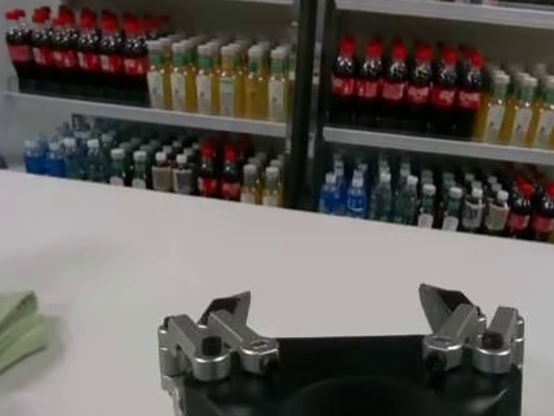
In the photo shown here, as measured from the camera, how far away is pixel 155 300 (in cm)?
39.8

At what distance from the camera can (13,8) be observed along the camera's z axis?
4.822 feet

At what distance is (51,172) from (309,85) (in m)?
0.902

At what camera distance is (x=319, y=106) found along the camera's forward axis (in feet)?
3.832

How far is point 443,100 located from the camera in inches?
45.10

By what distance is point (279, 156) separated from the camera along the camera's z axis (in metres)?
1.438

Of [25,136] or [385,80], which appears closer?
[385,80]

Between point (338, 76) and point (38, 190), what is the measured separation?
0.833m

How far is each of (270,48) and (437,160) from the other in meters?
0.660

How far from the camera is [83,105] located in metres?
1.353

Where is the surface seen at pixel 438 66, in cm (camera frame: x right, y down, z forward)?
(45.1, -39.5, 114.7)

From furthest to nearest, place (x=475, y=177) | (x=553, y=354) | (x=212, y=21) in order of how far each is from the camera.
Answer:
(x=212, y=21)
(x=475, y=177)
(x=553, y=354)

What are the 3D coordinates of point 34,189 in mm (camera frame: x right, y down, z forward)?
(-314, -25, 597)

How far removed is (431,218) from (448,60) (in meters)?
0.459

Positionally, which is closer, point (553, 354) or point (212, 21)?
point (553, 354)

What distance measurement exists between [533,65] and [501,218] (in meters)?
0.567

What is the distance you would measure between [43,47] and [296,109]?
2.611 ft

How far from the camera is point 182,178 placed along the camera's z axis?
1386mm

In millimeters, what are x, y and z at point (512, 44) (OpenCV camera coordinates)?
(785, -547, 1342)

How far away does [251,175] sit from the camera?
1.343 metres

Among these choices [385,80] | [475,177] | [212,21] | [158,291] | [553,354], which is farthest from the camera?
[212,21]

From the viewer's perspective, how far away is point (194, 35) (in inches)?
56.87

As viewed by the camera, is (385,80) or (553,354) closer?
(553,354)
